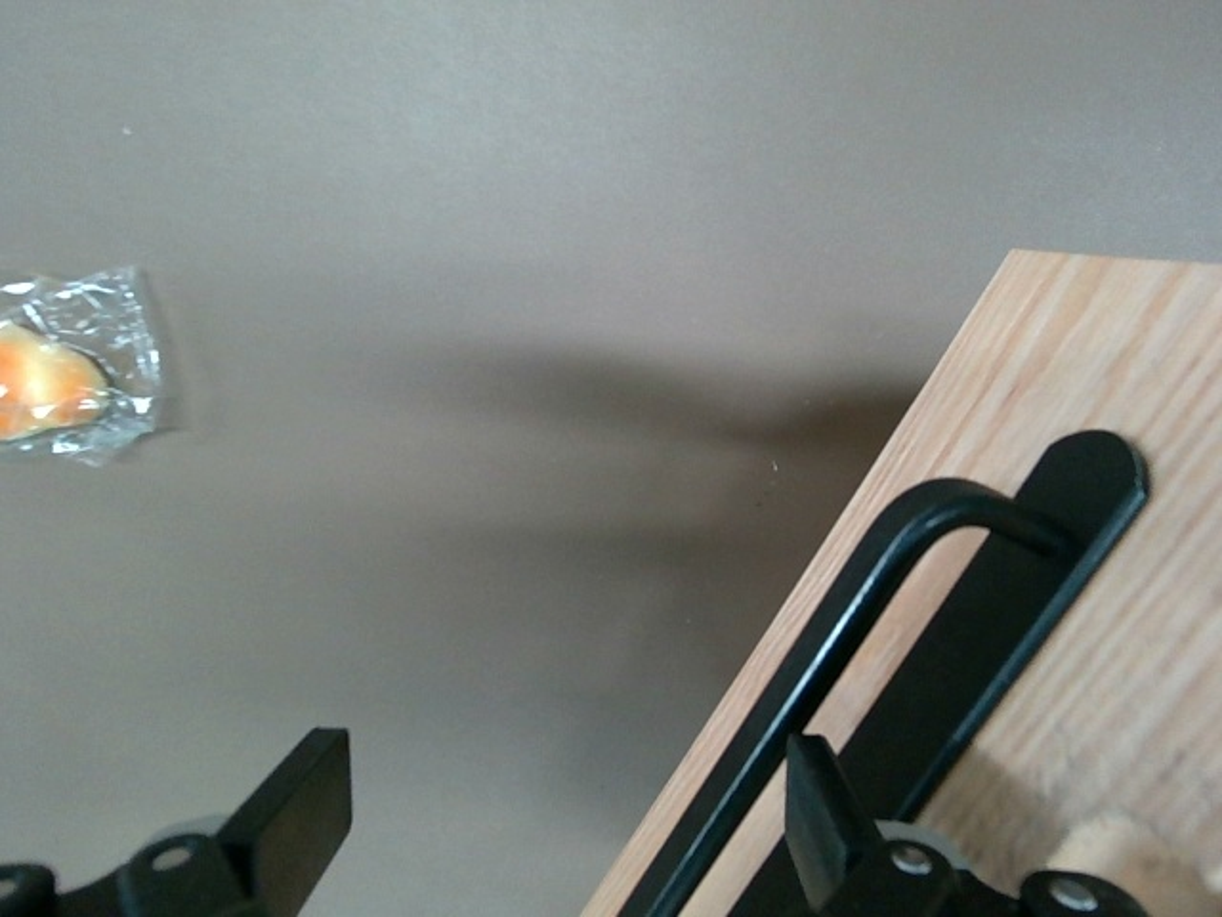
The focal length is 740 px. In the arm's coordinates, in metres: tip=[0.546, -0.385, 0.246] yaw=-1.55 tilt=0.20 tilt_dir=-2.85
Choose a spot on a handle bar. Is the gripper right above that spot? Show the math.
Handle bar: pixel (841, 610)
Spot straight below the gripper: (565, 407)
Gap right in the image: about 0.055 m
Gap up in the image: about 0.032 m (measured in the arm's xy plane; from this camera angle, the point appears below the landing spot)
Image right, in the arm's axes = (cos(yaw), sin(yaw)) = (cos(-1.55), sin(-1.55)) = (0.021, -1.000)
Image up, in the arm's axes = (-sin(yaw), cos(yaw)) = (1.000, 0.021)
Move = gap right * image right + gap up * image up = 0.055 * (0.021, -1.000) + 0.032 * (1.000, 0.021) = (0.033, -0.054) m
Goal = tip + move = (0.546, -0.385) + (0.033, -0.054) = (0.579, -0.439) m
Length of the move = sqrt(0.033^2 + (-0.054)^2) = 0.063 m
Lined up (within 0.02 m)? 0.063 >= 0.02, so no
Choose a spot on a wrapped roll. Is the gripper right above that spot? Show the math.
Wrapped roll: pixel (56, 373)
Spot straight below the gripper: (565, 407)
Gap right in the image: about -0.239 m
Gap up in the image: about 0.029 m
Image right, in the arm's axes = (cos(yaw), sin(yaw)) = (cos(-1.55), sin(-1.55)) = (0.021, -1.000)
Image up, in the arm's axes = (-sin(yaw), cos(yaw)) = (1.000, 0.021)
Move = gap right * image right + gap up * image up = -0.239 * (0.021, -1.000) + 0.029 * (1.000, 0.021) = (0.024, 0.240) m
Goal = tip + move = (0.546, -0.385) + (0.024, 0.240) = (0.570, -0.145) m
Length of the move = sqrt(0.024^2 + 0.240^2) = 0.241 m
Lined up (within 0.02 m)? 0.241 >= 0.02, so no
